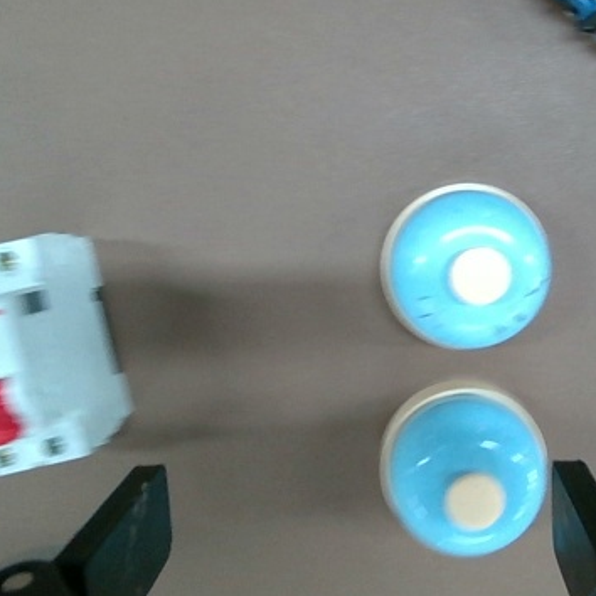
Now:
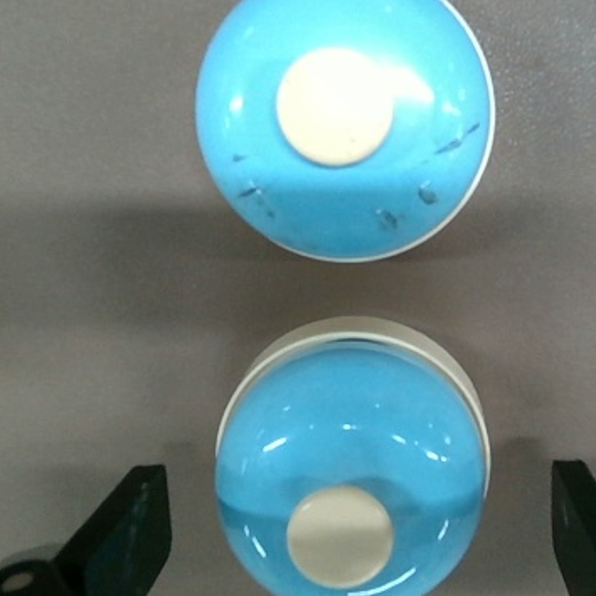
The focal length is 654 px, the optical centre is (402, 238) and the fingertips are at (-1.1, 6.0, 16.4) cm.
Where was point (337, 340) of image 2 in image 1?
[460, 394]
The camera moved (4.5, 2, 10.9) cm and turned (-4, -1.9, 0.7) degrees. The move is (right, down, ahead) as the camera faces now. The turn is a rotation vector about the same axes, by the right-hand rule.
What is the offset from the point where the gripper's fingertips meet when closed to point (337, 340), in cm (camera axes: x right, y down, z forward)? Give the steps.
Match in image 1: (460, 394)
Lens distortion: small
Corrected for the turn = (460, 394) rotated by (4, 1.9, -0.7) degrees = (483, 346)
Disparity in x = 483 - 337 = 146 px
Pixels from centre = 483 - 402 = 81 px
Depth = (focal length * move right - pixels from centre * move ahead) / disparity = (654 * 4.5 - 81 * 10.9) / 146 = (2943 - 882.9) / 146 = 2060.1 / 146 = 14.1 cm
Right of the camera = (x - centre x) * depth / focal length = (337 - 402) * 14.1 / 654 = -1.4 cm
Down from the camera = (y - centre y) * depth / focal length = (340 - 238) * 14.1 / 654 = 2.2 cm
From the fingertips = (right, down, depth) - fingertips = (-1.4, 2.2, 14.1) - (-1.1, 6.0, 16.4) = (-0.3, -3.8, -2.3) cm
Would the fingertips close on that exact spot? no
